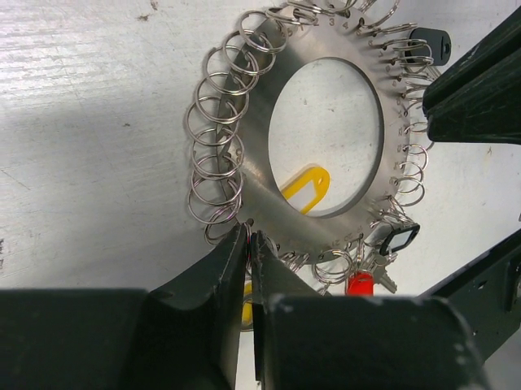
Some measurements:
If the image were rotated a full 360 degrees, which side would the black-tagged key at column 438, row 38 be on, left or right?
right
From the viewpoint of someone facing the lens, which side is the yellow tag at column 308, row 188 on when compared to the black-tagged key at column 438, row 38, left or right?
right
